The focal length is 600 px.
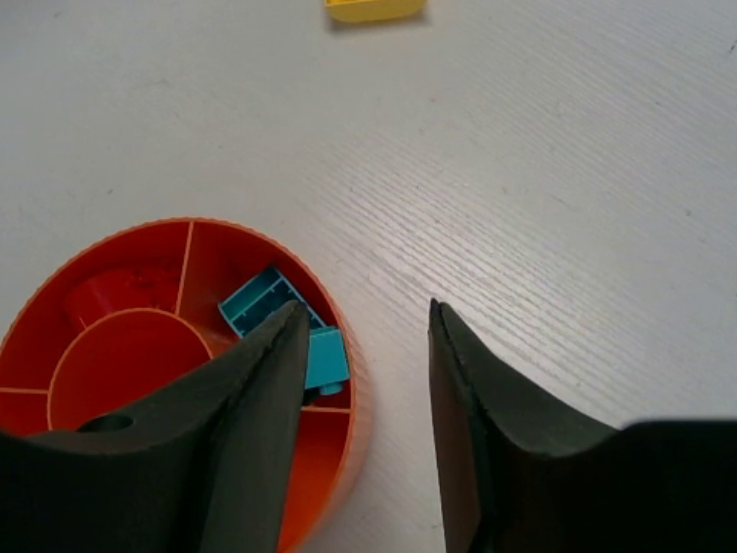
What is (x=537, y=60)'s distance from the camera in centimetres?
35.5

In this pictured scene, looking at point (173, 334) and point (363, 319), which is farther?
point (363, 319)

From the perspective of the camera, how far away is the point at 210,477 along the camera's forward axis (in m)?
0.07

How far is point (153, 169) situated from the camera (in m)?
0.37

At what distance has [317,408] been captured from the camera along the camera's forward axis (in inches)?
9.01

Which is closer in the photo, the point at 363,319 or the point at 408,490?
the point at 408,490

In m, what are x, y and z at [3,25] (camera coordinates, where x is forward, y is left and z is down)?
(0.411, 0.251, -0.173)

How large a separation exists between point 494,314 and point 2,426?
0.23 metres

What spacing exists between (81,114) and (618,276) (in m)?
0.34

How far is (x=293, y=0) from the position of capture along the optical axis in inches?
15.25

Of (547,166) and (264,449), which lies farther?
(547,166)

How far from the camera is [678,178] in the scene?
1.072 ft

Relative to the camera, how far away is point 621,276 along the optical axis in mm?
317

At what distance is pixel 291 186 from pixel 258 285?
10.1 cm

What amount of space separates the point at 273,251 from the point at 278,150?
0.12 m

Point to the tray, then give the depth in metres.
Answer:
(230, 255), 0.270 metres

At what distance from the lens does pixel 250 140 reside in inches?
14.39

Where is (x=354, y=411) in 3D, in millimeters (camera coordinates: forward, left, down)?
(224, 5, 50)
